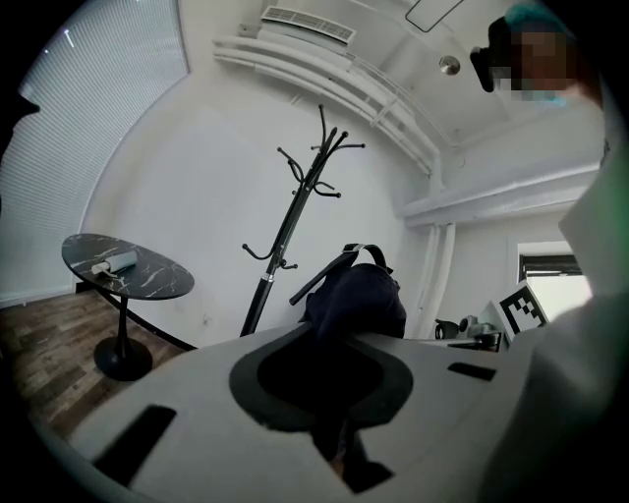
Operator: How far into the scene is point <200, 240>, counting from the camera? A rough figure will do.
Robot: approximately 95 centimetres
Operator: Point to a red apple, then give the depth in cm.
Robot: no red apple in view
Operator: Where in the image do you see the rack, and how far from the camera (in cm)?
Robot: <296, 211>, 54 centimetres
Operator: Please identify which of point <232, 157> and point <387, 139> is nearest the camera.
Robot: point <232, 157>
